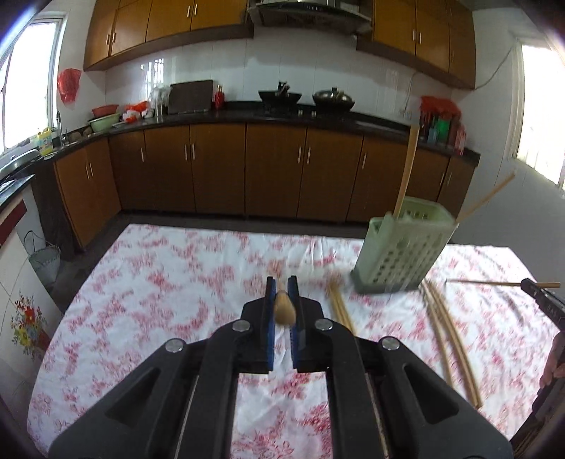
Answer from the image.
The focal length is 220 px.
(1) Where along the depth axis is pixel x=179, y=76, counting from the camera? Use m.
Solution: Pixel x=179, y=76 sits about 1.427 m away.
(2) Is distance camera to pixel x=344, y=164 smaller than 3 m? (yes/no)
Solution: yes
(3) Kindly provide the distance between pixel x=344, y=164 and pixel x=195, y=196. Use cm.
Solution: They're about 106.7 cm apart.
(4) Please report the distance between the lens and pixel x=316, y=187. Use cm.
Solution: Its depth is about 144.8 cm.
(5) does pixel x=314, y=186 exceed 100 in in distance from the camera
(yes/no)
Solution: no
